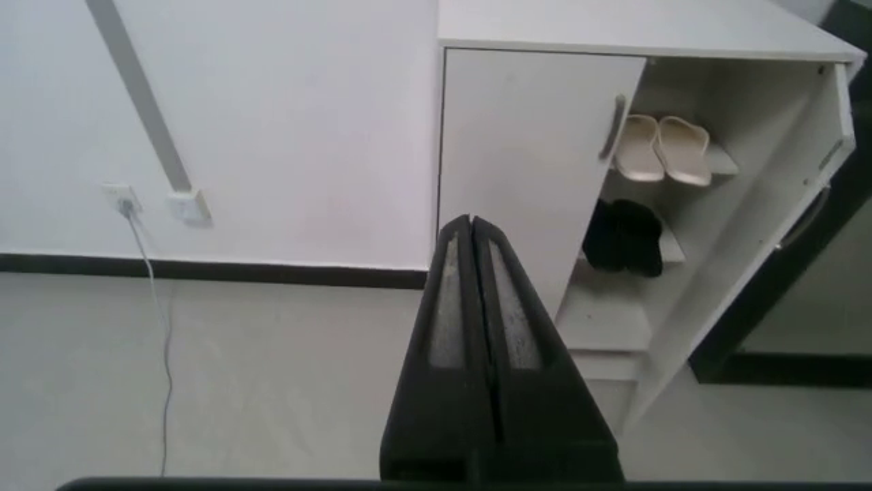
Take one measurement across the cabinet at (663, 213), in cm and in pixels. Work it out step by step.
True span: about 47.9 cm
Edges: (439, 212), (798, 215)
Span in pixels = sqrt((798 - 439)^2 + (215 - 212)^2) = 359 px
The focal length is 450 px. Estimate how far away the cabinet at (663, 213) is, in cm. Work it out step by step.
Depth = focal length * true span / span in pixels = 450 * 47.9 / 359 = 60.0 cm
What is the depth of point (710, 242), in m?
0.750
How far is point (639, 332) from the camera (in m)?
0.959
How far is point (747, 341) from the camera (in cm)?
93.9
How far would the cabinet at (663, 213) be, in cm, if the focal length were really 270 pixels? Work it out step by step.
Depth = focal length * true span / span in pixels = 270 * 47.9 / 359 = 36.0 cm
